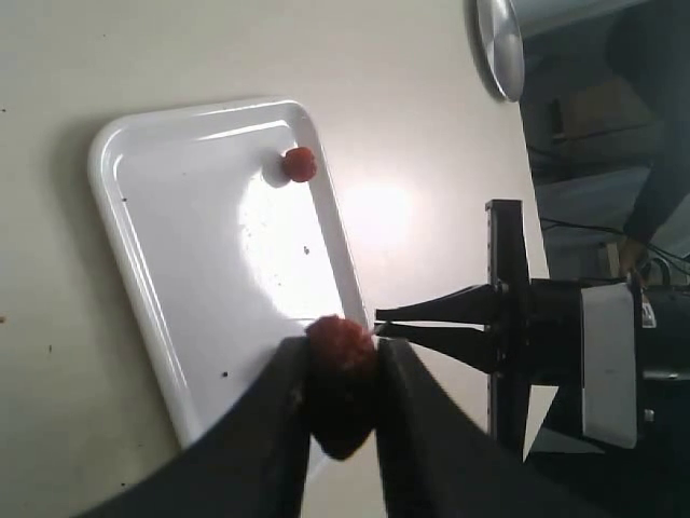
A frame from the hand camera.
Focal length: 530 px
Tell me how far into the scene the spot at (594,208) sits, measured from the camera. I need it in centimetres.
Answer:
~225.5 centimeters.
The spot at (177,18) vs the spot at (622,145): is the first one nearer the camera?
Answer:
Yes.
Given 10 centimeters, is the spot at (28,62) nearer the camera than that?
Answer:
No.
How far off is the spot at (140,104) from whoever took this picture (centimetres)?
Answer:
~30.0 centimeters.
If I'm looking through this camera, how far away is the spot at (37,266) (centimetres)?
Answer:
~24.5 centimeters.
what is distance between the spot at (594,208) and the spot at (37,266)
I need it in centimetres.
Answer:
~234.5 centimeters.
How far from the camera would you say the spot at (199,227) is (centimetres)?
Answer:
~32.2 centimeters.
